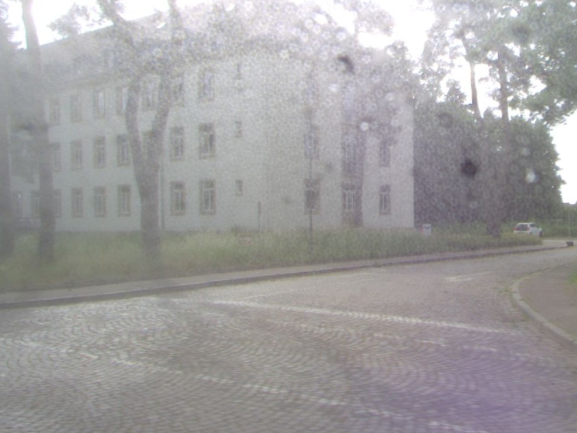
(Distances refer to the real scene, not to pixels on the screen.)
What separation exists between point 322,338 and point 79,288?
8.96 metres

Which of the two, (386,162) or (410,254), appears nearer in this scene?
(410,254)

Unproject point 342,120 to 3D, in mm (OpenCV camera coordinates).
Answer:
(3822, -6426, 44939)

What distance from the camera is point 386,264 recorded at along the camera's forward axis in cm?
2284

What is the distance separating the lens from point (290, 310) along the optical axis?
1137 cm

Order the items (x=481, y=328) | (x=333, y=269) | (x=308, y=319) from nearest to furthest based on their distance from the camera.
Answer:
(x=481, y=328) < (x=308, y=319) < (x=333, y=269)

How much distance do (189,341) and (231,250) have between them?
12.6 m

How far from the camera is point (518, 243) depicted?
36.2 m

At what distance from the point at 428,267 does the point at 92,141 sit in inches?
1483

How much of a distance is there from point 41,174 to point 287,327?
15035mm

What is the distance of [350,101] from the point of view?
4604 cm

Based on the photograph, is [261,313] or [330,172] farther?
[330,172]

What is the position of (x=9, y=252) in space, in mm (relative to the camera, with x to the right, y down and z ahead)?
(-8929, 1163, 23249)

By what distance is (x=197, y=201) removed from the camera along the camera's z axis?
44.1 metres

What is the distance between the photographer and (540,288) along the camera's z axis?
1349 centimetres

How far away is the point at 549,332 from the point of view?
8527 millimetres

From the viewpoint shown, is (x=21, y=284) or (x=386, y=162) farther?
(x=386, y=162)

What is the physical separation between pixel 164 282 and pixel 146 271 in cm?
130

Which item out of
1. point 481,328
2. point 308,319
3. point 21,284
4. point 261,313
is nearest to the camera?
point 481,328

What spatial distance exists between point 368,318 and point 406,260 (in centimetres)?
1401

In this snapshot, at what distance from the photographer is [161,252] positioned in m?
19.5

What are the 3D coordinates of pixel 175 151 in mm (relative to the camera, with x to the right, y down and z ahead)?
(-7396, -4236, 45947)

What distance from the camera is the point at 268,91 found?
131 feet
